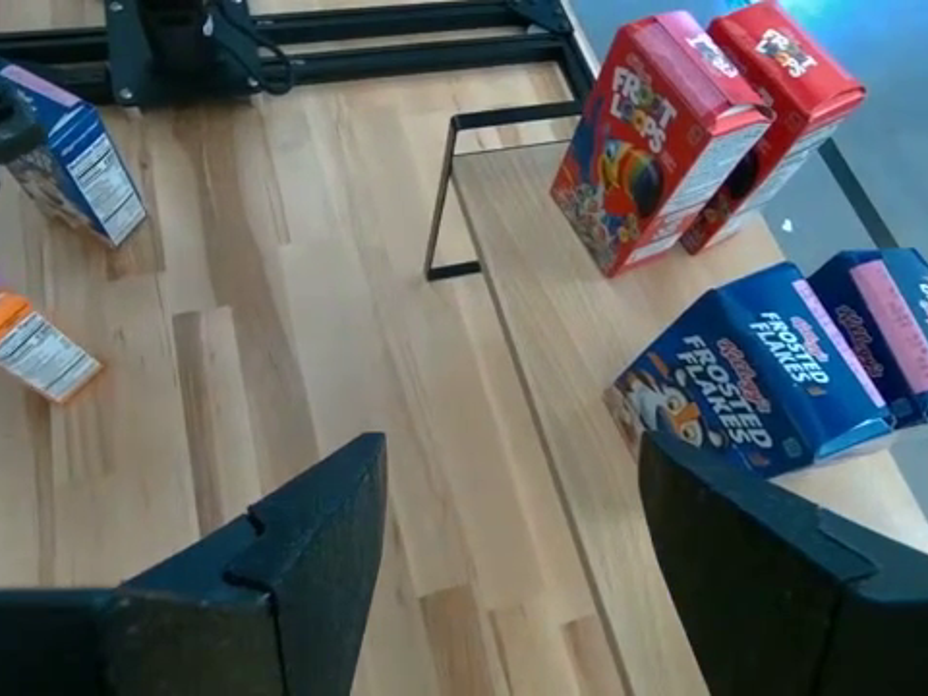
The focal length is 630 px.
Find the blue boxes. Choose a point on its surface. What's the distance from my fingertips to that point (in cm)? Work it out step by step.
Where the fingertips would meet: at (523, 455), depth ≈ 10.9 cm
Blue boxes: at (818, 368), depth ≈ 22.4 cm
Ahead = object depth - fingertip depth = 22.4 - 10.9 = 11.5 cm
Right of the fingertips ≈ 11.7 cm
Down from the fingertips ≈ -1.1 cm
Total distance = sqrt(ahead^2 + right^2 + down^2) = sqrt(11.5^2 + 11.7^2 + (-1.1)^2) = 16.4 cm
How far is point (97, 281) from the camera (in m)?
0.49
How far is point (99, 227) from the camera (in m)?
0.47
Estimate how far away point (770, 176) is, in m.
0.33
